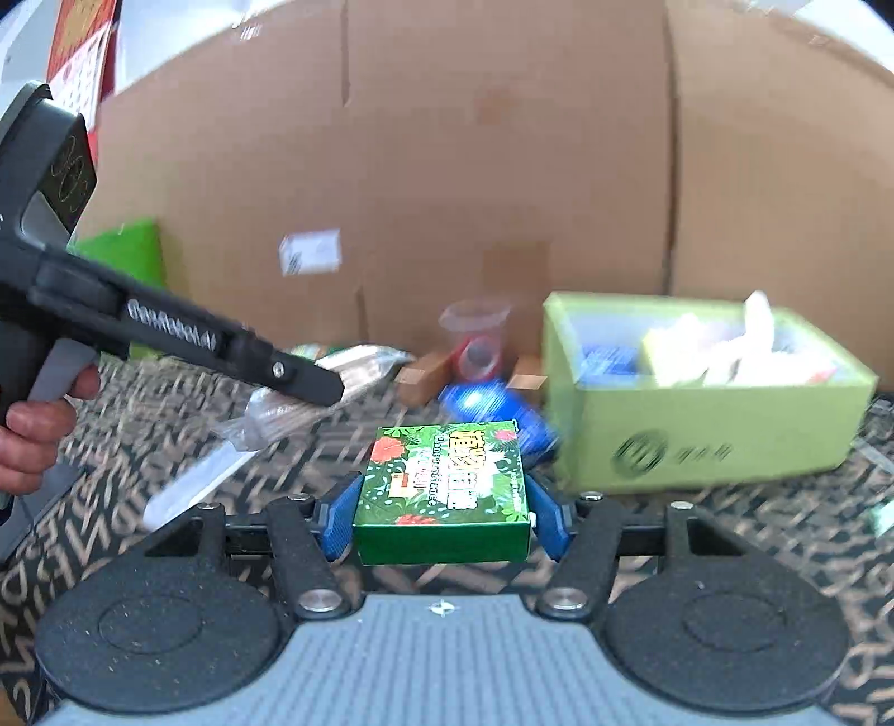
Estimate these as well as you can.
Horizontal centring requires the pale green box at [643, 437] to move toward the left.
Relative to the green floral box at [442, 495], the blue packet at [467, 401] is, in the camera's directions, 22 millimeters to the right, 11 millimeters up and 243 millimeters forward.
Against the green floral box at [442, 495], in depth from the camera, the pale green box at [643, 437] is farther.
